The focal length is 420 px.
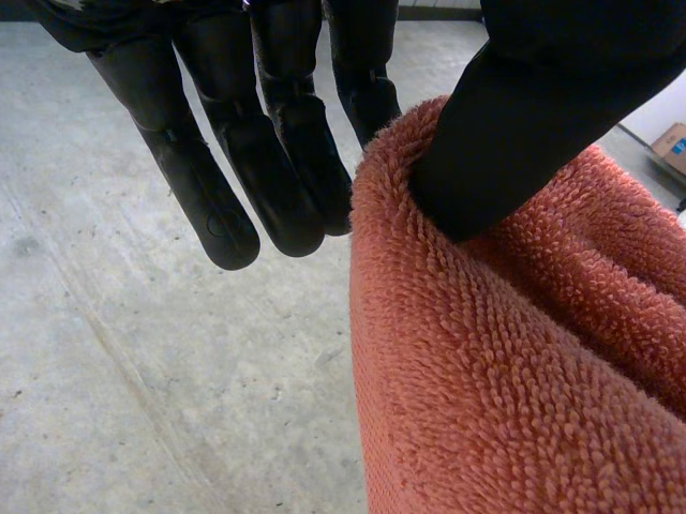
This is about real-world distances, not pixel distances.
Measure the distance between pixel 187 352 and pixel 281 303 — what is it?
0.211m

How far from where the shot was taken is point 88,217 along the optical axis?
0.831 meters

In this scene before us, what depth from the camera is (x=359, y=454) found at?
0.738m

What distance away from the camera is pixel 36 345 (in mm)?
662

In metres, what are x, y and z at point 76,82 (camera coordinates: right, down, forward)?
(-0.670, -0.446, 1.045)

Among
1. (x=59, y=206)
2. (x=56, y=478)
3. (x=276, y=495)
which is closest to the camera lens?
(x=56, y=478)

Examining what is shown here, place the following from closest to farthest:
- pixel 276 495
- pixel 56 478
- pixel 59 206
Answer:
pixel 56 478
pixel 276 495
pixel 59 206

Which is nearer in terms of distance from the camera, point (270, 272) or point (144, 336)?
point (144, 336)

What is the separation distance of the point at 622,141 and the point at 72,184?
2541mm

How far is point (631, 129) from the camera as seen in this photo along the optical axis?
7.612ft

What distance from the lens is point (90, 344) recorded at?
69.2cm

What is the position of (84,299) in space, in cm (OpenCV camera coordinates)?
(-45.6, 6.8, 73.2)

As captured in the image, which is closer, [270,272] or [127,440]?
[127,440]

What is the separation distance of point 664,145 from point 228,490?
8.246 ft

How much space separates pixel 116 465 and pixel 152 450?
5.0 centimetres

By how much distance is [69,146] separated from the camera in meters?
0.918

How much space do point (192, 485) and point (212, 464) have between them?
0.131 ft

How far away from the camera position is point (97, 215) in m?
0.841

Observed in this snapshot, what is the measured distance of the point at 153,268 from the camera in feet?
2.676

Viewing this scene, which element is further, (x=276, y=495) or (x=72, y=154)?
(x=72, y=154)

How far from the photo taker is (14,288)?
0.702m

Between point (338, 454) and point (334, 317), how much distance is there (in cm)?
27.7

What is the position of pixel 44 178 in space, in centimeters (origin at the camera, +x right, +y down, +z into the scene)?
(-61.0, -16.8, 84.8)
